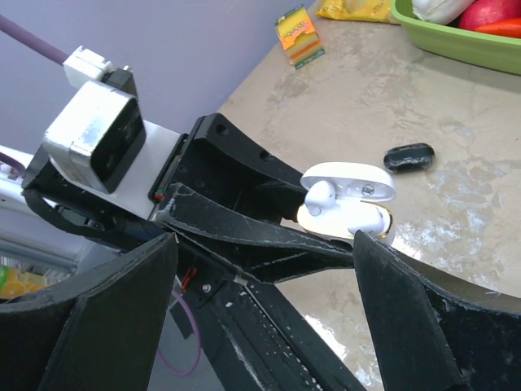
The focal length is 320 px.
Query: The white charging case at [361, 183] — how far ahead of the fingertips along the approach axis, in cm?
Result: The remaining forward travel before the fingers are even with the white charging case at [361, 183] is 3.2 cm.
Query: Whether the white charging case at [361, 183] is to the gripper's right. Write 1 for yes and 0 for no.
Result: 1
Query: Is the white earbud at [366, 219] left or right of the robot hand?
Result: With respect to the fingers, the white earbud at [366, 219] is located on the right.
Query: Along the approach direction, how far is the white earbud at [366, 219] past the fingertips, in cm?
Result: The remaining forward travel before the fingers are even with the white earbud at [366, 219] is 1.7 cm.
